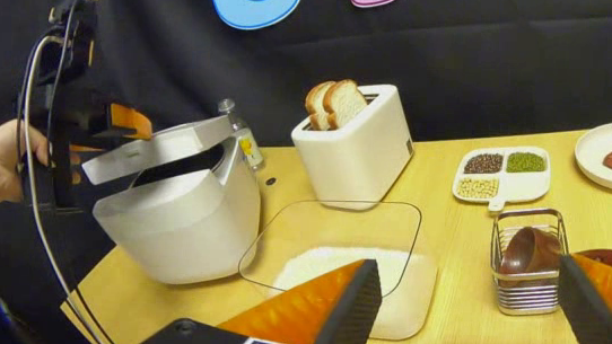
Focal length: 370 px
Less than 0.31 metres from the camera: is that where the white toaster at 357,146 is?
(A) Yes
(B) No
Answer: B
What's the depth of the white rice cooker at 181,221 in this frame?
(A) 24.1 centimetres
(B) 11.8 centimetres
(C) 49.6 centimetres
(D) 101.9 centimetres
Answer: C
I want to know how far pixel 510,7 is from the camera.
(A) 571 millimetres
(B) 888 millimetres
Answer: A
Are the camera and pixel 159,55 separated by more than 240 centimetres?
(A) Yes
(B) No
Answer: B
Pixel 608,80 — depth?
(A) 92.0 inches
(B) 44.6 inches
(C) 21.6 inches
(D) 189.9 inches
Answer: C
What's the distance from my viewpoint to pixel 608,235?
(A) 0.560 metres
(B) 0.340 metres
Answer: B
